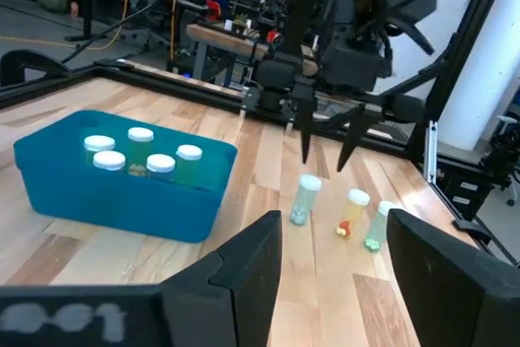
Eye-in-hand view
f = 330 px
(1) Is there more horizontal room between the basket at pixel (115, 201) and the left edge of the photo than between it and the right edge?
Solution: No.
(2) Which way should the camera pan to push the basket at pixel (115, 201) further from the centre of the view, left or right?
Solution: Right.
